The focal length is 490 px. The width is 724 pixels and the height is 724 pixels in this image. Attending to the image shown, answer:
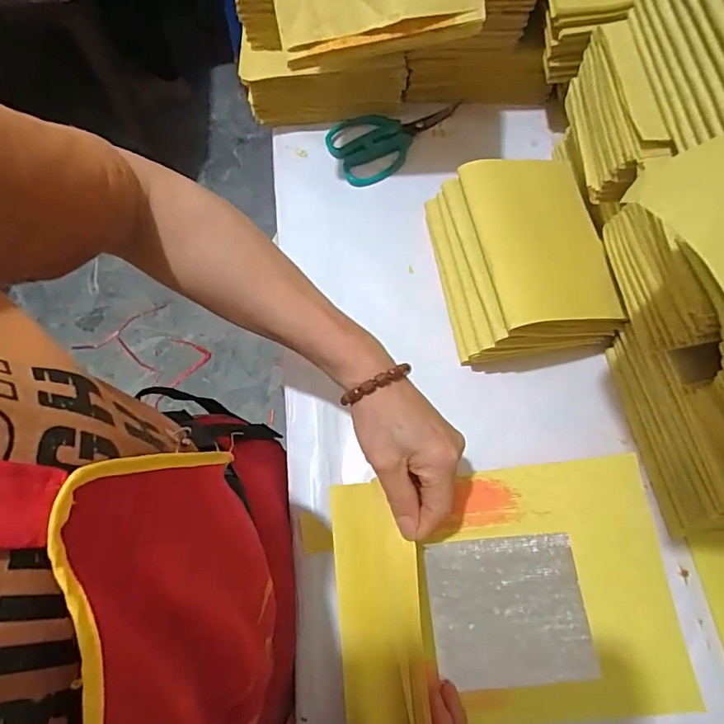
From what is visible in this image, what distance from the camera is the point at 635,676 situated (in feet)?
1.05

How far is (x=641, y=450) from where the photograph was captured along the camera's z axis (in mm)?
409

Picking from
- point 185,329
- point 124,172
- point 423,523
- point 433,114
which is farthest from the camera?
point 185,329

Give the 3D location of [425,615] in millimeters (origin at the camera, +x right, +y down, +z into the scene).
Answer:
(41, 163, 318)

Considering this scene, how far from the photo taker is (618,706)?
31.7cm

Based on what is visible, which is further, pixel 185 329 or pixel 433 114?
pixel 185 329

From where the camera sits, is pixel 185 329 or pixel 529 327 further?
pixel 185 329

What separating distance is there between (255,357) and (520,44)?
109.9cm

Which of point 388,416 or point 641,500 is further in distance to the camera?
point 641,500

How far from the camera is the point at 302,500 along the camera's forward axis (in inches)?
16.09

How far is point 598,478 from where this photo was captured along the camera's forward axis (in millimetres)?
362

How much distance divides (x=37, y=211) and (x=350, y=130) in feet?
1.30

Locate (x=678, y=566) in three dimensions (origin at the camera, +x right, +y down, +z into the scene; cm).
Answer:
(24.6, 15.9, 38.5)

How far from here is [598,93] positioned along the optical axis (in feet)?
1.28

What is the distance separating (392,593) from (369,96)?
0.48 meters

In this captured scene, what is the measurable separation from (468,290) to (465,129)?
0.23 metres

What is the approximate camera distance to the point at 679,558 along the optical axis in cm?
38.7

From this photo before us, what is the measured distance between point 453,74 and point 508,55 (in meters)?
0.06

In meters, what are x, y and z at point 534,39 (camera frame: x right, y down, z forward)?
(0.171, -0.319, 0.489)

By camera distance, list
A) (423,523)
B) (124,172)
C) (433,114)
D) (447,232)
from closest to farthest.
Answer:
(124,172)
(423,523)
(447,232)
(433,114)

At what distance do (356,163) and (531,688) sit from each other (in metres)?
0.50

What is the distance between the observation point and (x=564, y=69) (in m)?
0.48

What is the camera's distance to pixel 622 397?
0.42 m
